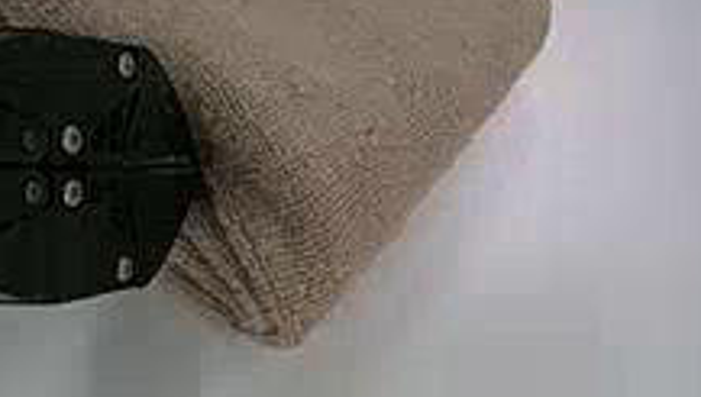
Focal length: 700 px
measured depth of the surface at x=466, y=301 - 25.5 centimeters
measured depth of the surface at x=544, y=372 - 25.7 centimeters
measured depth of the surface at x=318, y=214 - 20.0 centimeters
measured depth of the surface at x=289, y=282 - 20.2 centimeters
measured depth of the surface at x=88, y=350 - 20.0 centimeters
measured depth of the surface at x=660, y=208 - 31.3 centimeters
